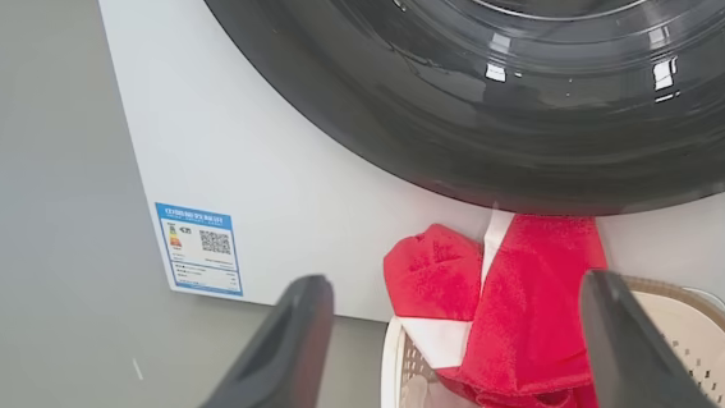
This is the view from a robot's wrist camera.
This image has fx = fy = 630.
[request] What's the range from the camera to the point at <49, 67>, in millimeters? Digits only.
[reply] 1045
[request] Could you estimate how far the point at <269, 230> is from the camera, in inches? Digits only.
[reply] 23.0
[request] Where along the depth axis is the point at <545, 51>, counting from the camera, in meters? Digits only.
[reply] 0.427
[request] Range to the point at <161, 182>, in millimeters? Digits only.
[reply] 577
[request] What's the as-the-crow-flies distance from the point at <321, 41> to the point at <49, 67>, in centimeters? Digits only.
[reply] 78.4
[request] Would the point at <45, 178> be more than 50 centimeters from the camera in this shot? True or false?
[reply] True
